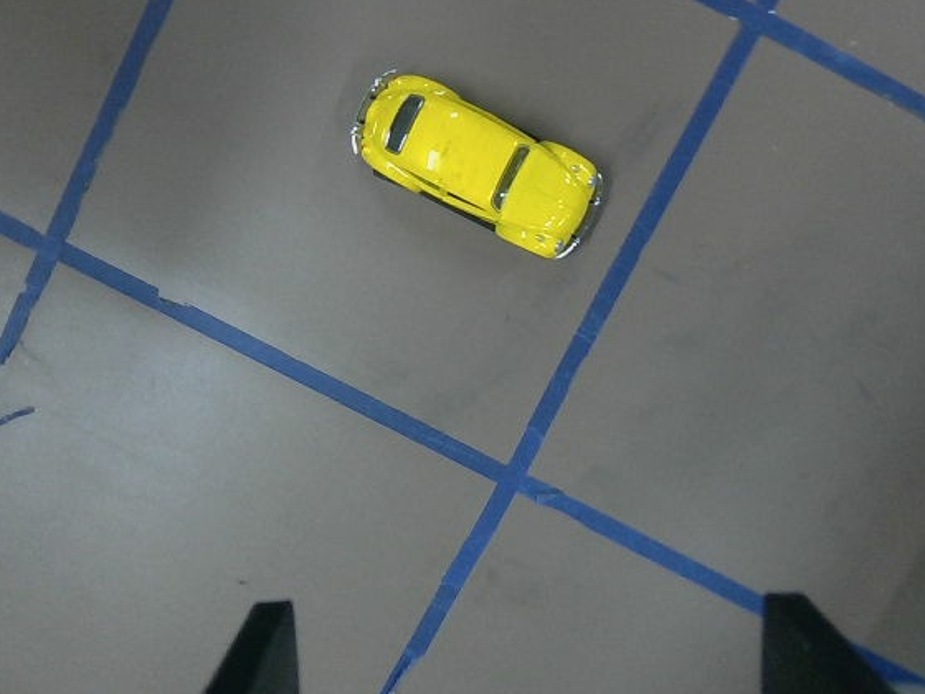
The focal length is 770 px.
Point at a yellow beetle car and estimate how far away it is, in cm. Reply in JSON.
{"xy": [422, 137], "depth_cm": 32.2}
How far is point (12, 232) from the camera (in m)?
0.366
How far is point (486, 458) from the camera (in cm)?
37.5
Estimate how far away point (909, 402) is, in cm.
36.6
